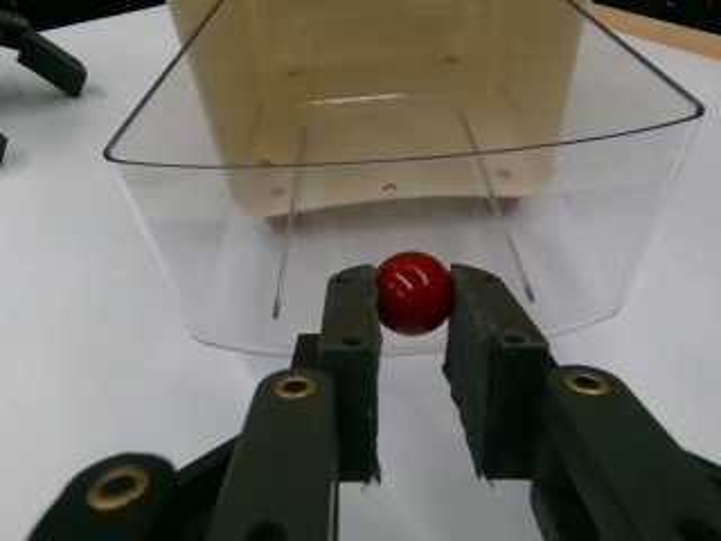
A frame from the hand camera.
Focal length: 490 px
How far is the spot at pixel (x=170, y=402) from the spot at pixel (x=422, y=140)? (in inches) -> Around 7 inches
The spot at pixel (x=170, y=402) and the spot at pixel (x=674, y=37): which is further from the camera? -> The spot at pixel (x=674, y=37)
how far away is the spot at pixel (x=86, y=172) from the camera in this shot
(in inches) -> Around 10 inches
how far away is the spot at pixel (x=179, y=420) from the camera in this shot
(in inches) -> Around 6 inches
The spot at pixel (x=668, y=327) or the spot at pixel (x=422, y=140): which one is farther away from the camera? -> The spot at pixel (x=422, y=140)
